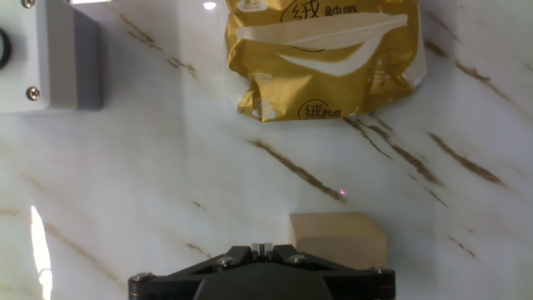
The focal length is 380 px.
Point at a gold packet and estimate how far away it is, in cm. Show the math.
Position in the image: (326, 59)
Opposite edges: (227, 60), (424, 60)
Span in pixels = 424 - 227 = 197 px
Actual span ≈ 13.3 cm
Distance from the camera = focal length · actual span / span in pixels = 380 · 13.3 / 197 = 25.7 cm
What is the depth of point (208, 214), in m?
0.298
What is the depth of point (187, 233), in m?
0.298
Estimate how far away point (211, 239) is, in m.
0.299
